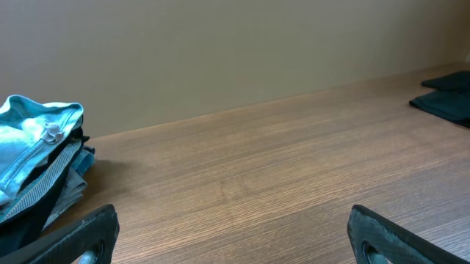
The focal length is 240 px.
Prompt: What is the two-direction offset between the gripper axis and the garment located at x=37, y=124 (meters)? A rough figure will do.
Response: 0.27 left, 0.06 down

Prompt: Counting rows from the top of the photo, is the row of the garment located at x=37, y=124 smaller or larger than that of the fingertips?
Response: smaller

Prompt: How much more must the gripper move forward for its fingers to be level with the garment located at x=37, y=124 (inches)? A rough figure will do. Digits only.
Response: 9

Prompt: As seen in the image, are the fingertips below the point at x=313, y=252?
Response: no

